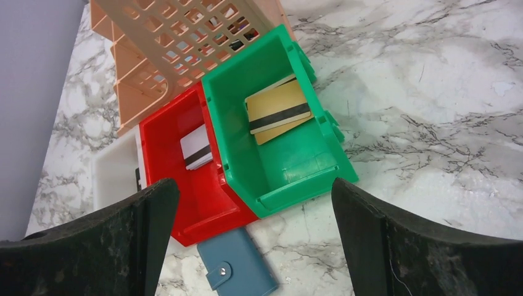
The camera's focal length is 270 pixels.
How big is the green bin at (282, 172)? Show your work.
Physical span ≈ 18.1 cm
Opposite edges: (242, 50), (301, 201)
Span in the image = √((301 − 242)² + (201 − 50)²) = 162 px
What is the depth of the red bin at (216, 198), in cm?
35.4
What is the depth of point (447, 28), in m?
0.281
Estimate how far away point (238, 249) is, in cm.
33.2
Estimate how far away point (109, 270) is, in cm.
8.4
